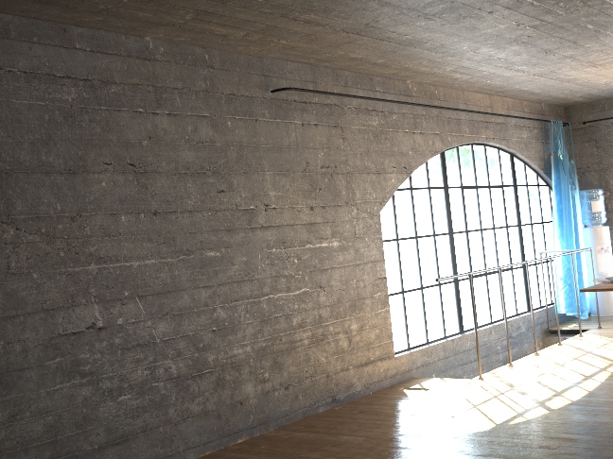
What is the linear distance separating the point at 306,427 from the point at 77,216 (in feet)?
6.95

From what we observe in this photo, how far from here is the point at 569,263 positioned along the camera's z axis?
9.22m

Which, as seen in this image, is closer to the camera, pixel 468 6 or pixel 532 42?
pixel 468 6

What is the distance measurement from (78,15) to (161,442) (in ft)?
7.90

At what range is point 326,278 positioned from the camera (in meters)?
6.13

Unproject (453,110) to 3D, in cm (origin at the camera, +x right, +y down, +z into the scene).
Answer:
(140, -113, 792)

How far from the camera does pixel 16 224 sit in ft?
13.6

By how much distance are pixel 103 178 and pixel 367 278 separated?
260cm

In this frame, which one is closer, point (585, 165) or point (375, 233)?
point (375, 233)

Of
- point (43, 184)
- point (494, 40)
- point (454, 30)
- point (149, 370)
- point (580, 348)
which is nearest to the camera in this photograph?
point (43, 184)

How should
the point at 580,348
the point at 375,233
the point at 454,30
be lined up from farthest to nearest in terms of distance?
the point at 580,348, the point at 375,233, the point at 454,30

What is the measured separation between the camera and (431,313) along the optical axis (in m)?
34.2

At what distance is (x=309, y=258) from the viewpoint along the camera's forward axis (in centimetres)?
599

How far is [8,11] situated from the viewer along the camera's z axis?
416 centimetres

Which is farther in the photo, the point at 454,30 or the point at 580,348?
the point at 580,348

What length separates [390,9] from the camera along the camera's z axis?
191 inches

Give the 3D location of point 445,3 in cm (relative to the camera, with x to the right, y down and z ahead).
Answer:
(81, -132, 484)

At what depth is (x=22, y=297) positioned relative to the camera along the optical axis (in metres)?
4.15

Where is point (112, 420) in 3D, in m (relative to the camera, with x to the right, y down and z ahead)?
(-1.05, 1.03, 4.52)

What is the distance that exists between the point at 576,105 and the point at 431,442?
6462 millimetres

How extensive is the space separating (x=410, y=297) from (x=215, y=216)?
1177 inches

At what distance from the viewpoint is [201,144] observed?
5.23m

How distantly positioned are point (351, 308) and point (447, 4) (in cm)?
247
